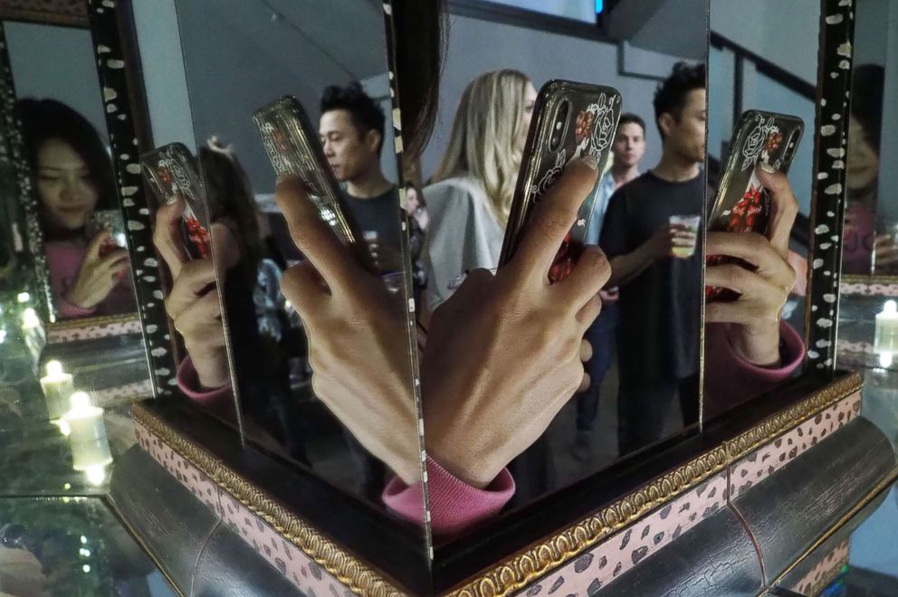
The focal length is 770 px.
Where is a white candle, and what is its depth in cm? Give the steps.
Position in the image: (87, 434)
Opposite edges: (79, 392), (93, 468)
Size in the image = √((93 - 79)² + (468 - 392)²) = 77 px
Physical size ≈ 7.0 cm
Depth = focal length · physical size / size in the image = 770 · 7.0 / 77 = 70.0 cm
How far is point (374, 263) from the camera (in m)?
0.403
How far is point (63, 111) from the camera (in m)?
0.583
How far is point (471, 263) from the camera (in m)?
0.428
